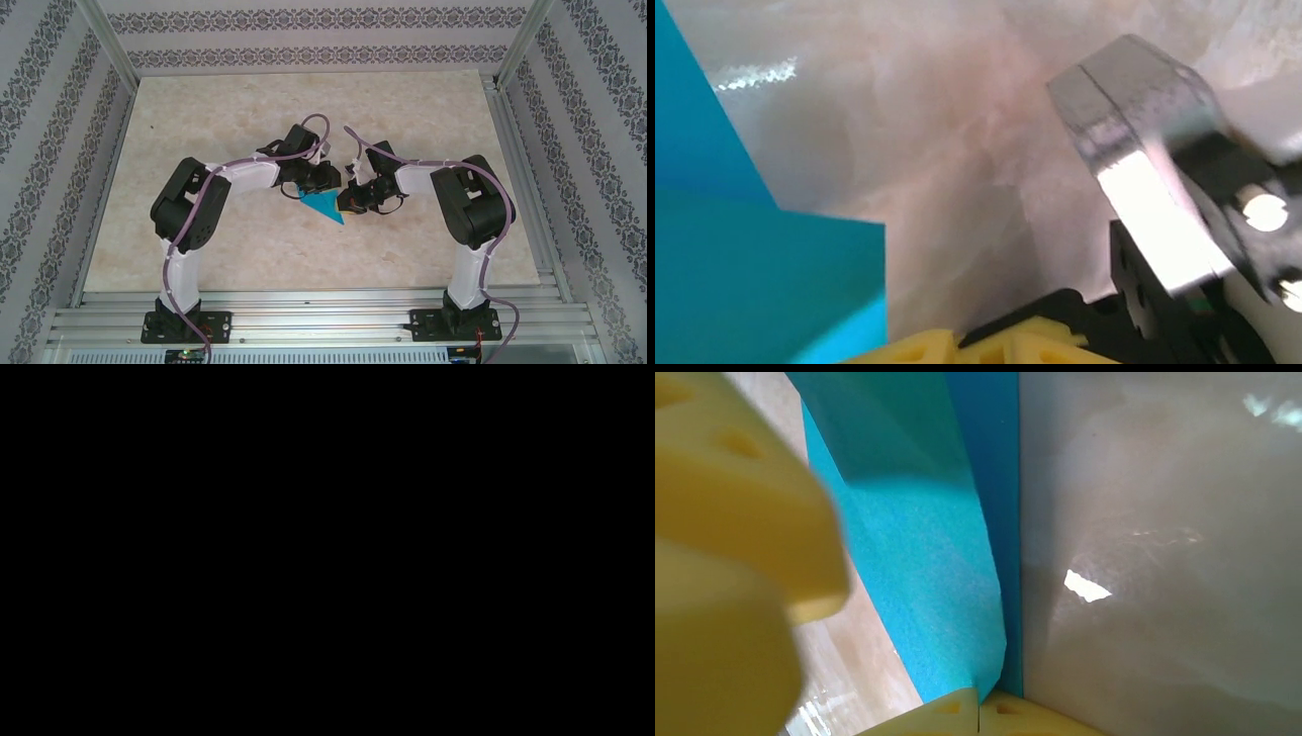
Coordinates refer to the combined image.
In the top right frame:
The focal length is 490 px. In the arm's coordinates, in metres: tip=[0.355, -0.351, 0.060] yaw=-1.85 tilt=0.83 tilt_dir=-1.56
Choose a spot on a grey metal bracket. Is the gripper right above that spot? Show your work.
Grey metal bracket: pixel (1138, 144)
Going straight down, the gripper lands at: (863, 285)
Gap right in the image: about 0.010 m
Gap up in the image: about 0.042 m
Image right, in the arm's axes = (cos(yaw), sin(yaw)) = (cos(-1.85), sin(-1.85)) = (-0.276, -0.961)
Image up, in the arm's axes = (-sin(yaw), cos(yaw)) = (0.961, -0.276)
Move = gap right * image right + gap up * image up = 0.010 * (-0.276, -0.961) + 0.042 * (0.961, -0.276) = (0.038, -0.021) m
New position = tip + move = (0.355, -0.351) + (0.038, -0.021) = (0.393, -0.372) m
Length of the move = sqrt(0.038^2 + (-0.021)^2) = 0.043 m
Lined up (within 0.02 m)? 0.043 >= 0.02, so no
